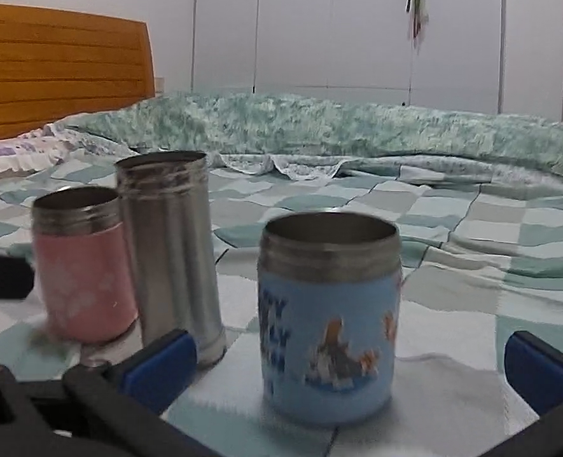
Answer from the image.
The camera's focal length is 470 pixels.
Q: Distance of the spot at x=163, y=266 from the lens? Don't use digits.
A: Thirty centimetres
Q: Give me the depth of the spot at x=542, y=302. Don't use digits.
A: Forty centimetres
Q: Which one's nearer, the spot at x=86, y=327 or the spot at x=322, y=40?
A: The spot at x=86, y=327
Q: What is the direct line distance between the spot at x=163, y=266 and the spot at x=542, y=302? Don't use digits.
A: Thirty-four centimetres
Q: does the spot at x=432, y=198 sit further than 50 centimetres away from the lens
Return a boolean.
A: True
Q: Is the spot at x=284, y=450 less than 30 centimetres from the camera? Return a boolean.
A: True
